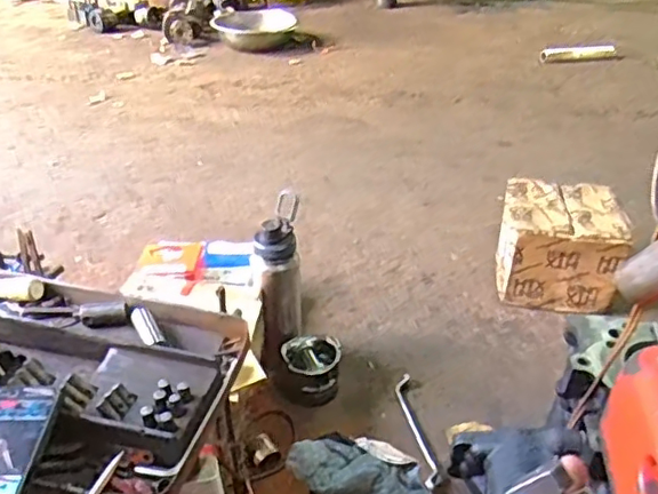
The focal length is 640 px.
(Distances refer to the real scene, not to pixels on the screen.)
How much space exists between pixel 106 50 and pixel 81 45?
125 millimetres

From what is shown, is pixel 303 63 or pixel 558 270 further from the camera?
pixel 303 63

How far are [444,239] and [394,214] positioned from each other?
15.0 centimetres

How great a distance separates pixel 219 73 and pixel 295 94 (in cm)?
31.6

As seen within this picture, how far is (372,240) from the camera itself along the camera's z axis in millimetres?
1435

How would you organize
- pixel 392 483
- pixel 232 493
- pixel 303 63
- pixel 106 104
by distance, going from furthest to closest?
pixel 303 63, pixel 106 104, pixel 232 493, pixel 392 483

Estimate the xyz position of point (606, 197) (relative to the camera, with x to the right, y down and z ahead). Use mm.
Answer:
(534, -96, 1241)

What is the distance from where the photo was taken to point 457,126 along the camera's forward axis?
1.891 meters

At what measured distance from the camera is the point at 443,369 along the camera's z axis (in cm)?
112.0

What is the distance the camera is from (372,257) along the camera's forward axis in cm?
137.9

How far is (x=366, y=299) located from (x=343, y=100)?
3.453 feet

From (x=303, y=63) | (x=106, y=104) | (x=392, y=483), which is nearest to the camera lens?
(x=392, y=483)

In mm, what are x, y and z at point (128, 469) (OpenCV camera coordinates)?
(-155, 172, 497)

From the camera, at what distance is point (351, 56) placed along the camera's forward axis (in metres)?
2.507

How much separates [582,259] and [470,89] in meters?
1.327

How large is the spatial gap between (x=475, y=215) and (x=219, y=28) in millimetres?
1442

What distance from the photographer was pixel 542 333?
117.6 centimetres

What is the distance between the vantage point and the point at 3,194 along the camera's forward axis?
159.1cm

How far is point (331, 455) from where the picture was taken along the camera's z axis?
0.693 meters

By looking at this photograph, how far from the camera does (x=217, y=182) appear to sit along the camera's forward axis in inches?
64.95

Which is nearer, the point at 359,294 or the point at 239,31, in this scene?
the point at 359,294

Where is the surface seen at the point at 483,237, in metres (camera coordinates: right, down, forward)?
(0.343, -0.022, 1.427)

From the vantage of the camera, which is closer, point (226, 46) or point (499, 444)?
point (499, 444)
